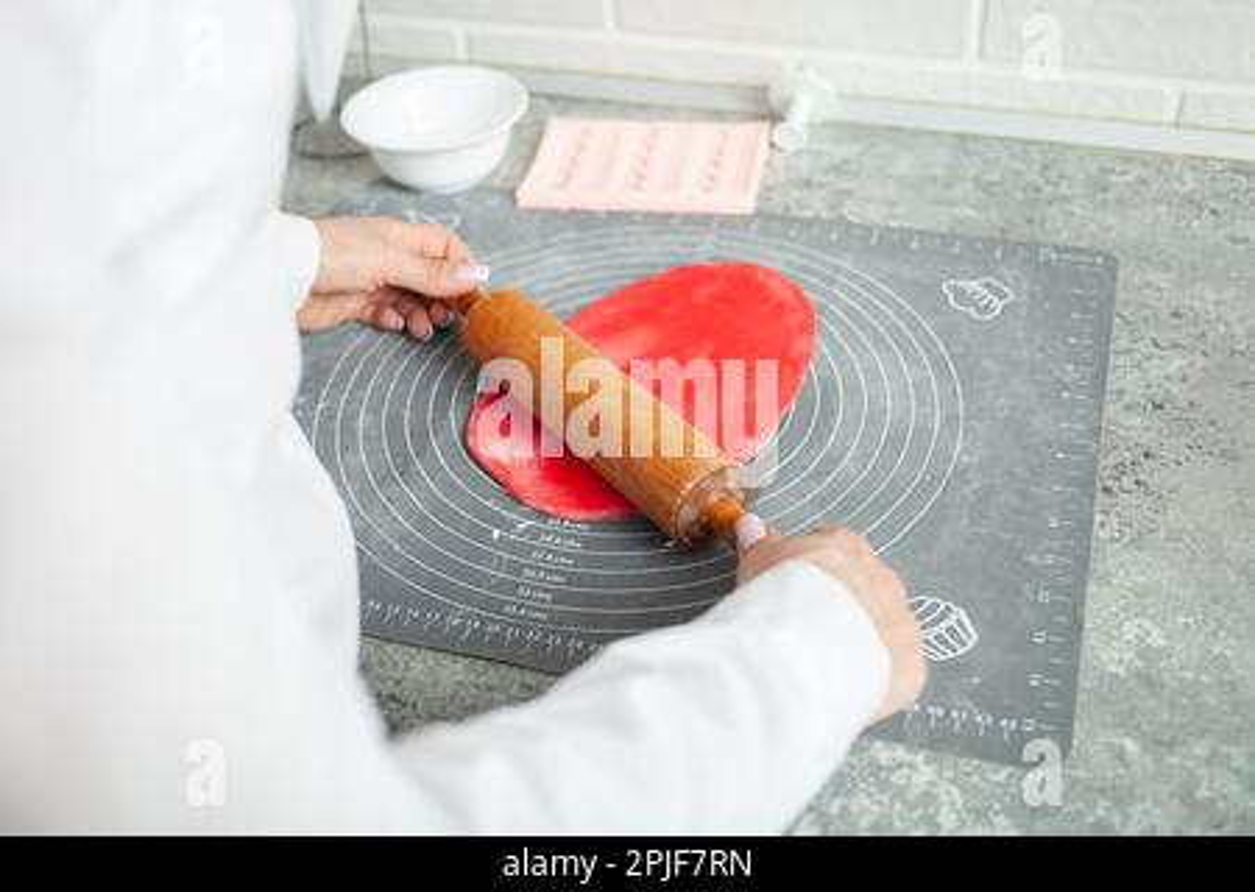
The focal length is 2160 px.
estimated depth of pixel x=363, y=478 (m) = 1.2
the white ceramic bowl distance to camera (m) = 1.4
farther from camera (the wooden rolling pin vs pixel x=1063, y=227) = pixel x=1063, y=227
